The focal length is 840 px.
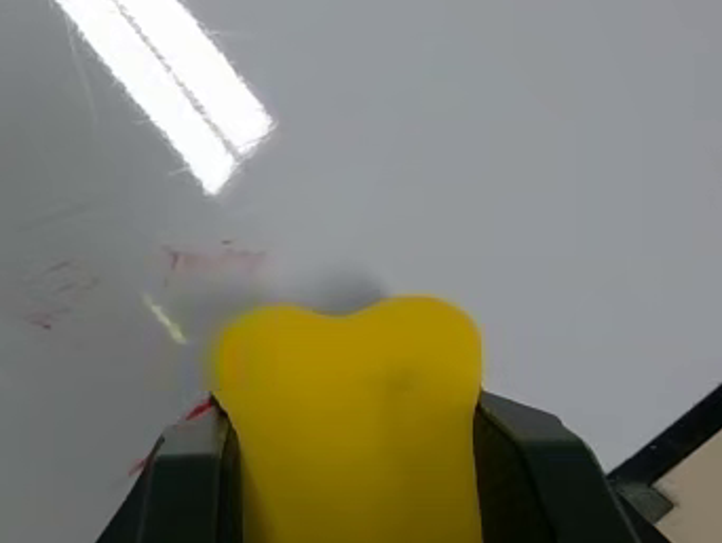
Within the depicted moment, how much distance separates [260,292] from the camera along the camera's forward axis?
0.372ft

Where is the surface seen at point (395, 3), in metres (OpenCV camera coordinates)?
(0.004, -0.037, 0.121)

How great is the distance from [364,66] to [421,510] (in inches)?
2.45

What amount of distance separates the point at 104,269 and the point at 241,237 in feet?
0.063

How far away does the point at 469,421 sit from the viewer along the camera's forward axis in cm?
9.4

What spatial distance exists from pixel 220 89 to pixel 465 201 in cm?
3.7

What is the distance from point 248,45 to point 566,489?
0.074 metres

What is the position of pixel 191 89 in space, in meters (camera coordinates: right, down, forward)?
(-0.023, -0.025, 0.115)

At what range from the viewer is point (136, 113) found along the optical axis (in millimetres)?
113

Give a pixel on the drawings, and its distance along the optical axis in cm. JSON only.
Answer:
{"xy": [207, 263], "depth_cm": 11.3}

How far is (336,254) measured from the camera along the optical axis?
0.379 feet

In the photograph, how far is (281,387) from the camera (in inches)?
3.66

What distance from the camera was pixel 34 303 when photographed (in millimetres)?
108

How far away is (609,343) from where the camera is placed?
4.58 inches

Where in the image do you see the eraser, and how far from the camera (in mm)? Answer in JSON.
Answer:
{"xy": [345, 370], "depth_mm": 95}

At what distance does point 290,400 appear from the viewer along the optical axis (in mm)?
92
